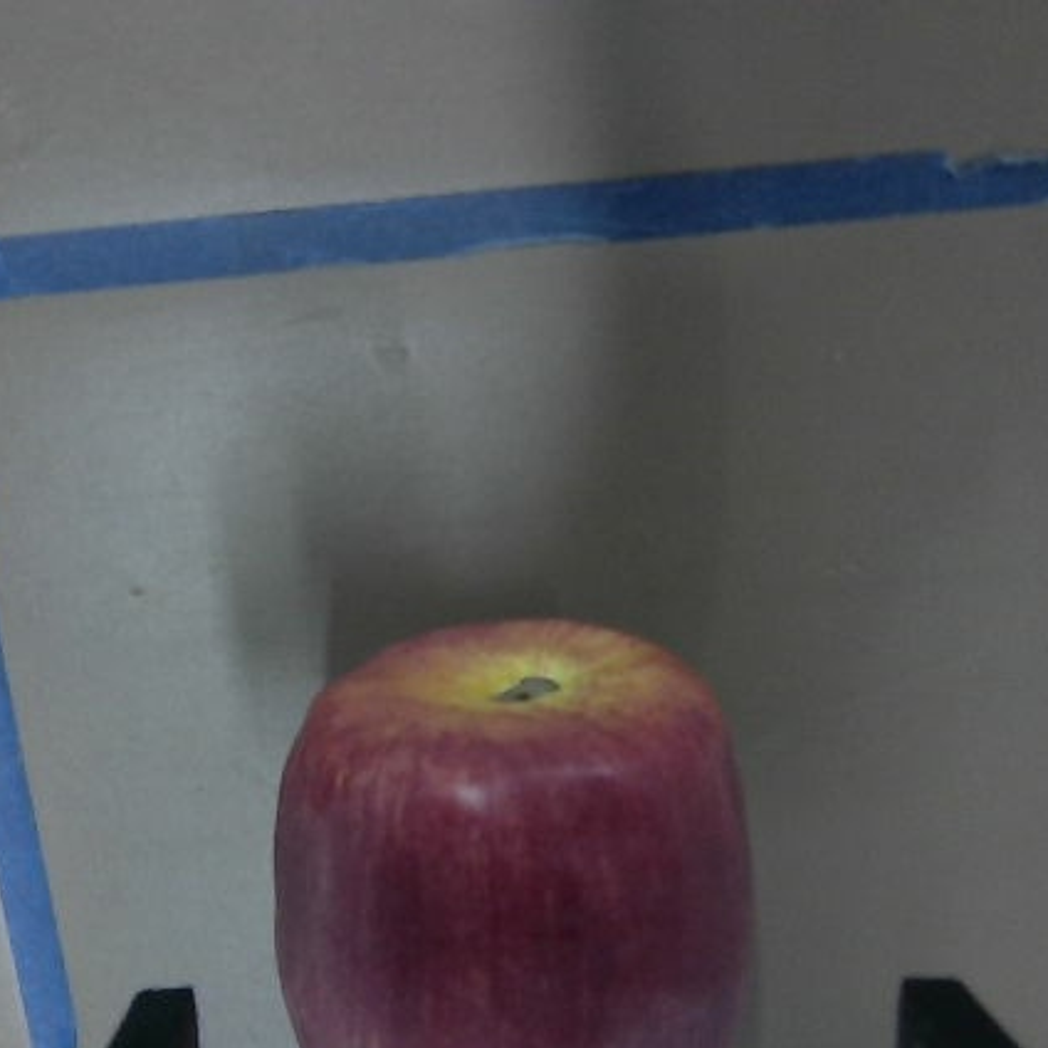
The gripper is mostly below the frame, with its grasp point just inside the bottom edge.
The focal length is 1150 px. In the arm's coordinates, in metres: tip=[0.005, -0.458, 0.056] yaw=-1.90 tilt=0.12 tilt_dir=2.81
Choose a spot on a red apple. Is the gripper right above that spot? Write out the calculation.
Red apple: at (510, 891)
Spot straight below the gripper: (540, 1008)
Offset right in the image ≈ -0.004 m
Offset up in the image ≈ 0.024 m
Image right, in the arm's axes = (cos(yaw), sin(yaw)) = (cos(-1.90), sin(-1.90)) = (-0.323, -0.946)
Image up, in the arm's axes = (-sin(yaw), cos(yaw)) = (0.946, -0.323)
Move = offset right × image right + offset up × image up = -0.004 × (-0.323, -0.946) + 0.024 × (0.946, -0.323) = (0.024, -0.004) m
Target = tip + move = (0.005, -0.458) + (0.024, -0.004) = (0.029, -0.462) m
Length of the move = √(0.024² + (-0.004)²) = 0.024 m
Lined up (within 0.02 m)? 0.024 ≥ 0.02, so no
